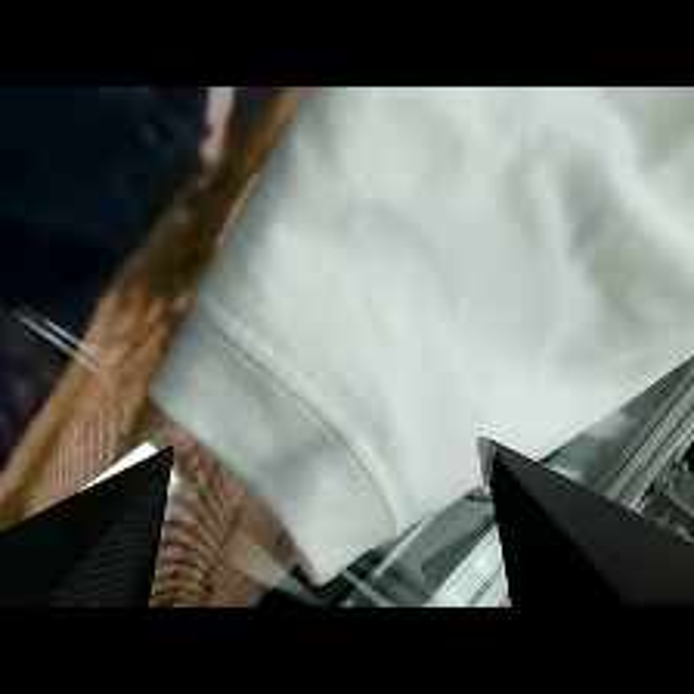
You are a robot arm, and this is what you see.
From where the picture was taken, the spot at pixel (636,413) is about 19.7 in away.
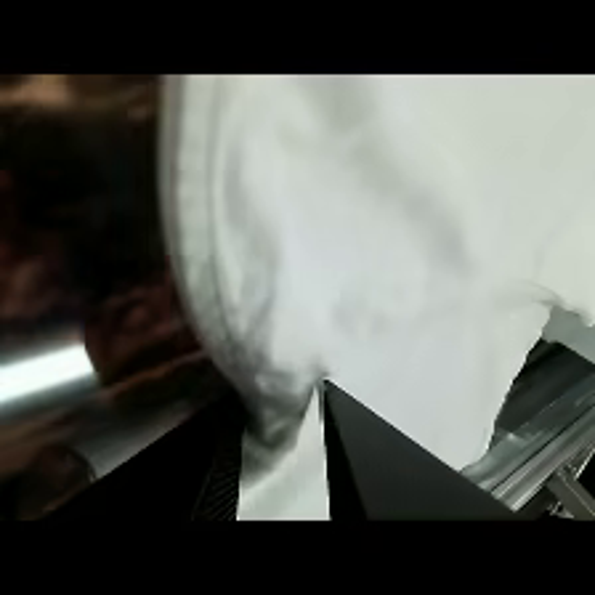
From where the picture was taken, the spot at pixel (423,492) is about 4.4 in away.
